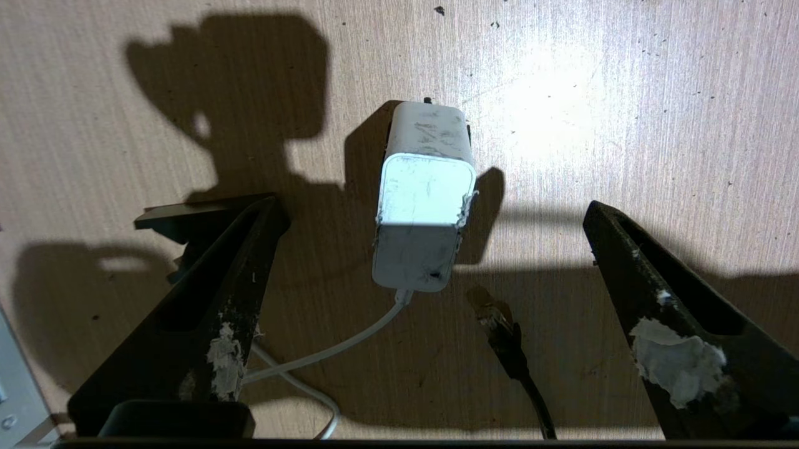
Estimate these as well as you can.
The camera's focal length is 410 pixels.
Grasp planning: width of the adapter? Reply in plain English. Around 3.0 centimetres, I'd say.
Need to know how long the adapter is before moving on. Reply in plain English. Best guess, 7.4 centimetres.
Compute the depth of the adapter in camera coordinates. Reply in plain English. Roughly 13.3 centimetres from the viewpoint.
